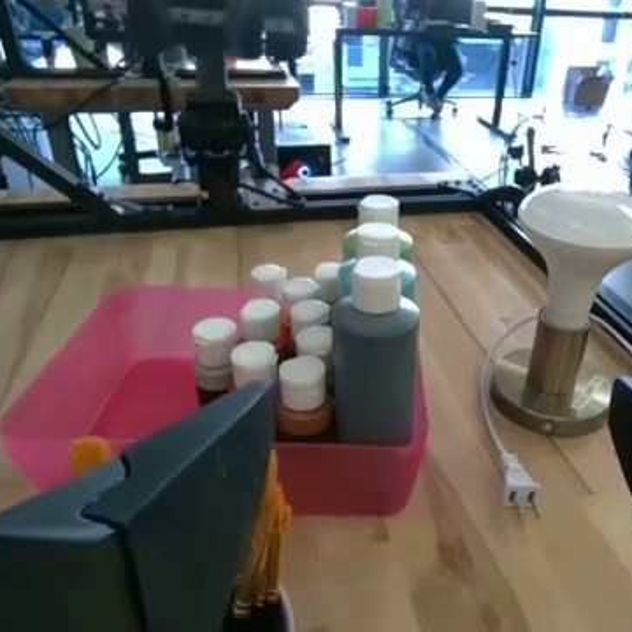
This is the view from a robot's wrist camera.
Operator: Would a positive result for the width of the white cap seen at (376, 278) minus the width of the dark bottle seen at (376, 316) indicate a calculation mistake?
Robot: yes
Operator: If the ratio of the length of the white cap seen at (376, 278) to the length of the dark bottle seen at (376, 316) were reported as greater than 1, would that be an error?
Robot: yes
